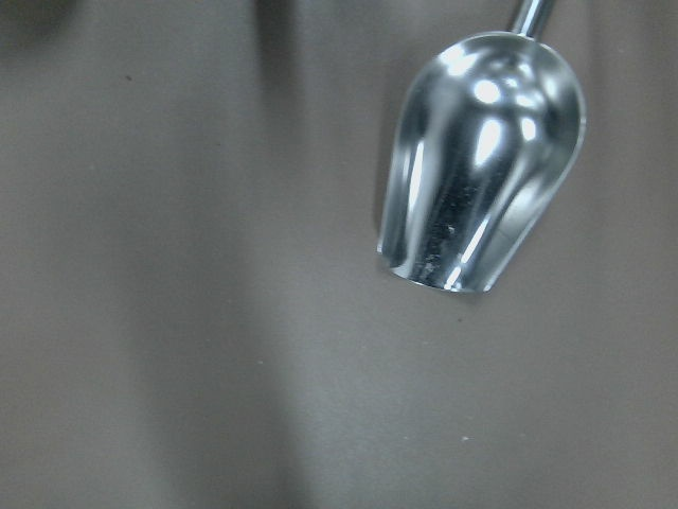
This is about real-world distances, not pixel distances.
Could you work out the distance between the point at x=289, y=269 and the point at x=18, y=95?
18.5 cm

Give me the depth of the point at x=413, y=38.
28.1 cm

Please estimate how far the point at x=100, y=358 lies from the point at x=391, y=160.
21.4 cm

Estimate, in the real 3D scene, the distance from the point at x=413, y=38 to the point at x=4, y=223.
26.4 cm

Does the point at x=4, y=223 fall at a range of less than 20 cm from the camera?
no

